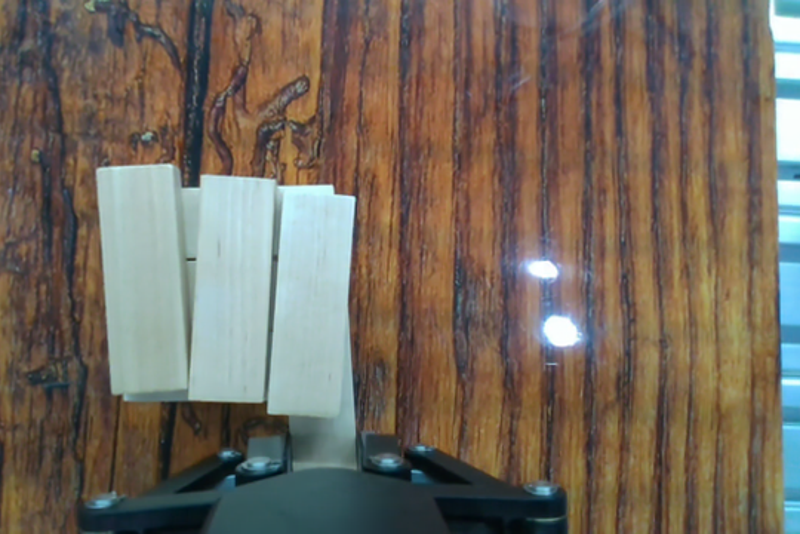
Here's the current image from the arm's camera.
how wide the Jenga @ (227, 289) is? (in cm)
2.5 cm or so.
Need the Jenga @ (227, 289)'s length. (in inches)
Approximately 3.0 in.
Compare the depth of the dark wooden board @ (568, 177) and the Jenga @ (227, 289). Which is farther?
That's the dark wooden board.
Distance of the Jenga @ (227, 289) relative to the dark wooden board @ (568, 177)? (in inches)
I get 7.2 in.
